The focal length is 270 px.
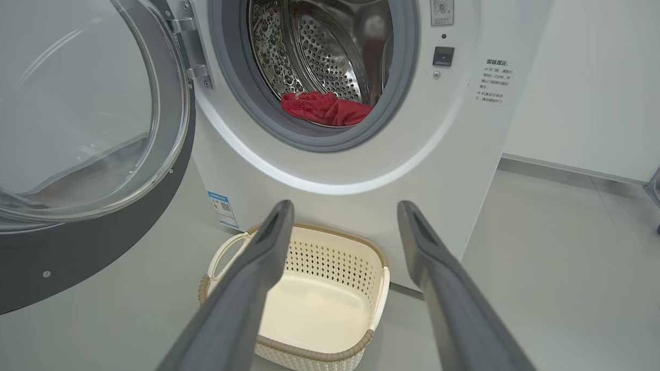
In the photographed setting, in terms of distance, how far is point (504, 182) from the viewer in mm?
847

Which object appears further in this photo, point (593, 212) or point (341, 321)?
point (593, 212)

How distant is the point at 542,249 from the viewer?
0.63 m

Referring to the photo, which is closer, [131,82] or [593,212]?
[131,82]

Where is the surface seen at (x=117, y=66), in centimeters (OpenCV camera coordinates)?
(-27.5, -15.4, 33.6)

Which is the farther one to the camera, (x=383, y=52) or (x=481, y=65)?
(x=383, y=52)

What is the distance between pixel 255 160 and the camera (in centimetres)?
50.9

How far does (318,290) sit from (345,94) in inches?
19.44

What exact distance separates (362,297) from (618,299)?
0.54 metres

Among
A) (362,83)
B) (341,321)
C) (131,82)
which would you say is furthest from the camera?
(362,83)

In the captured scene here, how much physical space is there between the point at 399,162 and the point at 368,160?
48mm

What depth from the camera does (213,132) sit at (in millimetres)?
500

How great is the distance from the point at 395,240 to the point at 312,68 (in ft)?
1.66

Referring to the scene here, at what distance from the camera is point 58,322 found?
508 millimetres

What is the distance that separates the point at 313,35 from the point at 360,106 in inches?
13.22

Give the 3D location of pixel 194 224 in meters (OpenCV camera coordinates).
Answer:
(-0.372, 0.108, 0.728)

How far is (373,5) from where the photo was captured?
0.55 meters

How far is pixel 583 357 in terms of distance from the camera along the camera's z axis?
0.43 meters

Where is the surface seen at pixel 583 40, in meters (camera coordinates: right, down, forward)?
(0.643, -0.369, 0.628)

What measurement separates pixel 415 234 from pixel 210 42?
0.47m

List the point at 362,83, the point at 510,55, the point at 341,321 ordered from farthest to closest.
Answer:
the point at 362,83
the point at 341,321
the point at 510,55

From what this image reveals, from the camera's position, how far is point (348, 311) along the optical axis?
50.8 centimetres

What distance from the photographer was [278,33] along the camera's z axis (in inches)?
25.49
